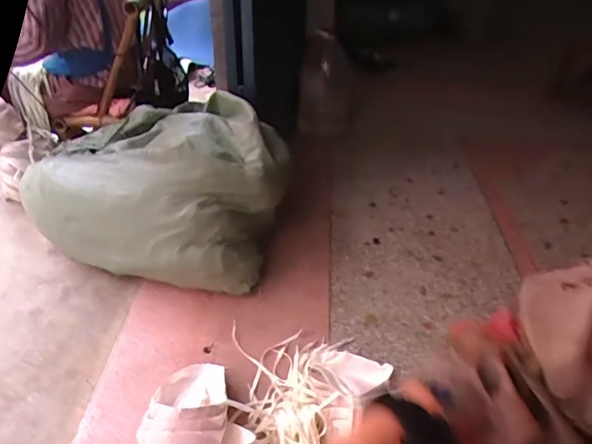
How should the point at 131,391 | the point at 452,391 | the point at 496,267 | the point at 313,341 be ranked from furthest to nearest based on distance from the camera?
the point at 496,267 > the point at 313,341 > the point at 131,391 > the point at 452,391

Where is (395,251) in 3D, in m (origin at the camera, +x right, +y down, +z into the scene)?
(0.307, 0.092, 1.436)

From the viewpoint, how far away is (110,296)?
49.59 inches

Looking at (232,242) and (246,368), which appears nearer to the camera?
(246,368)

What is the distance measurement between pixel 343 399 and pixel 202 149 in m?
0.649

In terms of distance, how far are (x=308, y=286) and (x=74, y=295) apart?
2.073 feet

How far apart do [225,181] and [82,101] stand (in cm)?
69.5

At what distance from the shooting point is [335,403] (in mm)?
907

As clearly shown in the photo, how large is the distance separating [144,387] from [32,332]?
359mm

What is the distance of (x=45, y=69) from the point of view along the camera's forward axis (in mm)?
1465

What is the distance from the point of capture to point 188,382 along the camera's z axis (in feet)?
3.243

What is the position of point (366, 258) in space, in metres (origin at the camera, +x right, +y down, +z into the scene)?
(0.214, 0.112, 1.413)

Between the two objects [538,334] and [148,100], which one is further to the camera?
[148,100]

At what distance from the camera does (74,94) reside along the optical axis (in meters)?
1.493

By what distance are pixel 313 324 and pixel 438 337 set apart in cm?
31.5

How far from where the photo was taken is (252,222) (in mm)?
1246

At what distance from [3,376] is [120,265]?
350 millimetres

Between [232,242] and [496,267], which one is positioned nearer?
[232,242]

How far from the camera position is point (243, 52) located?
1.197 meters

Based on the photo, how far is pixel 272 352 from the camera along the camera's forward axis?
1099 millimetres

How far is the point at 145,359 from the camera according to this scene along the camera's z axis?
1.091 m

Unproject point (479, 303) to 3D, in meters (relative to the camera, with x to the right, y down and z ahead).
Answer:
(0.491, 0.219, 1.253)

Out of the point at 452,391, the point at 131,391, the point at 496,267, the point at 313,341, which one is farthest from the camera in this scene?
the point at 496,267
